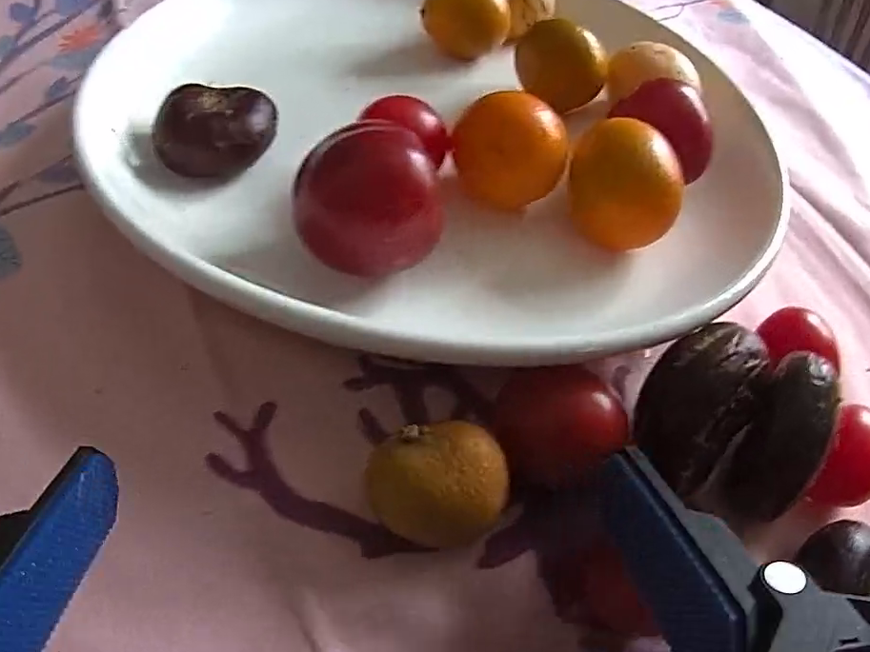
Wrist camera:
If I crop a thin strip at a time from the left side, which of the orange near (x=625, y=168) or the dark purple fruit near (x=212, y=129) stays in the picture longer?
Answer: The orange
If this photo were mirrored horizontally, which would appear on the left, the orange near (x=625, y=168) or the dark purple fruit near (x=212, y=129)?
Answer: The orange
